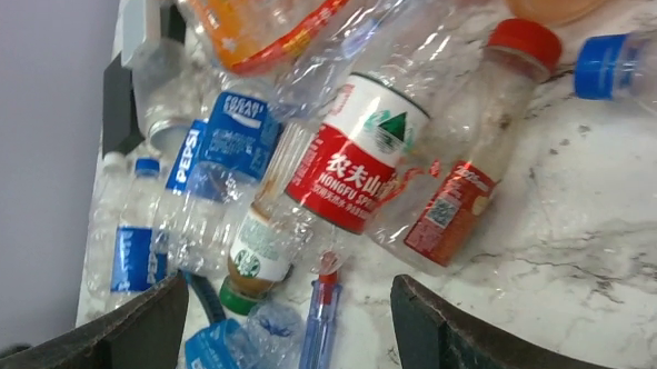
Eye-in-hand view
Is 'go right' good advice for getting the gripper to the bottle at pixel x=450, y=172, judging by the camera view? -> Yes.
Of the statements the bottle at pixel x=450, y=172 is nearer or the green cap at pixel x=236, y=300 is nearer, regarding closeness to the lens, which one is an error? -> The green cap is nearer.
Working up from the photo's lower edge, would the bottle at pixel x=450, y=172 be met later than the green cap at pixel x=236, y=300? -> Yes.
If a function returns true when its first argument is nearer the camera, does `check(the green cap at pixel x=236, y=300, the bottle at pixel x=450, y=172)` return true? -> No.
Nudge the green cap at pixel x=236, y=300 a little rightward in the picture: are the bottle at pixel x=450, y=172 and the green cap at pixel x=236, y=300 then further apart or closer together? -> Closer together.
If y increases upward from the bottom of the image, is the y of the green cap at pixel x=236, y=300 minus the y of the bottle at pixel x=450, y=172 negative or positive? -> Negative.
